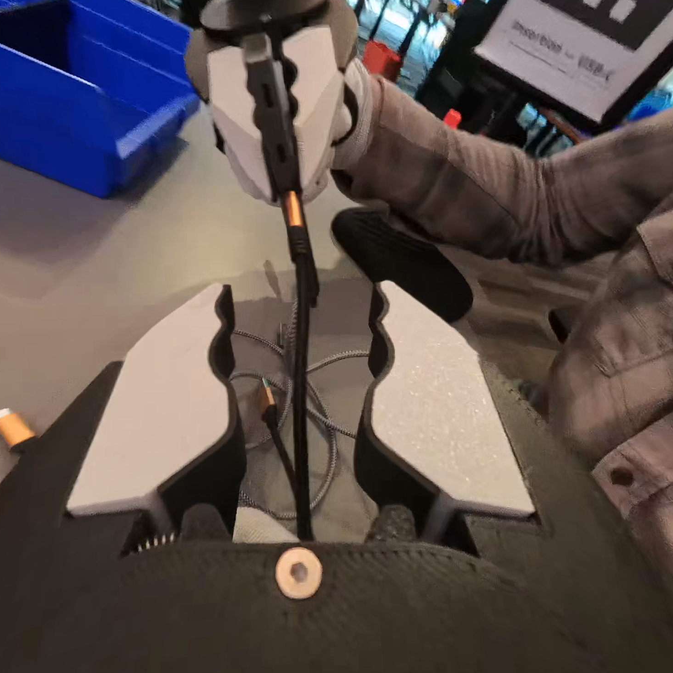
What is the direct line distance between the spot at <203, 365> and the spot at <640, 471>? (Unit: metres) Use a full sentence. From the spot at <203, 365> to the spot at <640, 471> it is 0.307 m.
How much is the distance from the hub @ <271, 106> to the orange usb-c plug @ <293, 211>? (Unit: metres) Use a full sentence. The segment joining the hub @ <271, 106> and the orange usb-c plug @ <293, 211> has a length of 0.037 m.
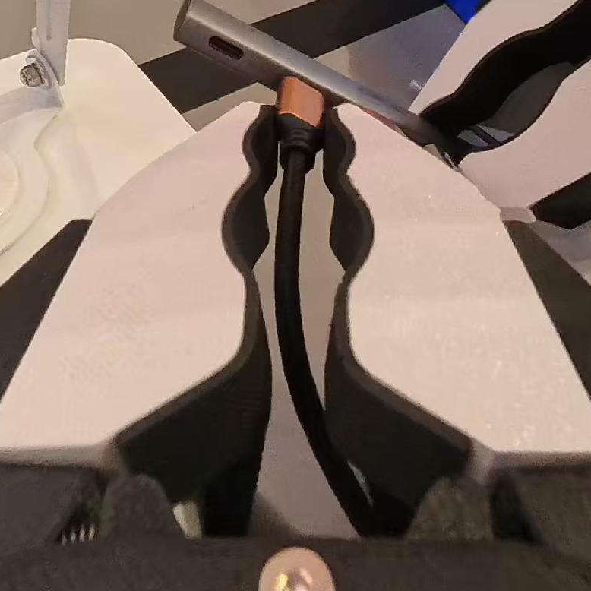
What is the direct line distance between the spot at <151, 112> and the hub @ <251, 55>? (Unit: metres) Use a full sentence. From the spot at <151, 112> to the hub @ <251, 55> it is 0.183 m.
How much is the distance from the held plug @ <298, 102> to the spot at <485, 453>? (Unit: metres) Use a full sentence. The segment joining the held plug @ <298, 102> and the spot at <485, 453> has a length of 0.086 m.
